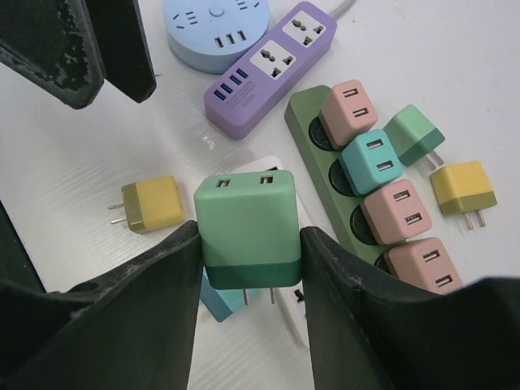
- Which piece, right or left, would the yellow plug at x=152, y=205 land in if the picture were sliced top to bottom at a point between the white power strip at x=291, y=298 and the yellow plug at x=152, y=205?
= left
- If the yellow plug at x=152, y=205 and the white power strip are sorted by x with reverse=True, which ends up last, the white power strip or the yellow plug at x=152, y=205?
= the yellow plug
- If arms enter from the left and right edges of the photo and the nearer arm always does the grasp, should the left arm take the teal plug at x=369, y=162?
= no
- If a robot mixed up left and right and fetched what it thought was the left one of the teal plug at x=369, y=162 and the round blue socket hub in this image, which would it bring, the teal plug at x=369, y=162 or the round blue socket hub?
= the teal plug
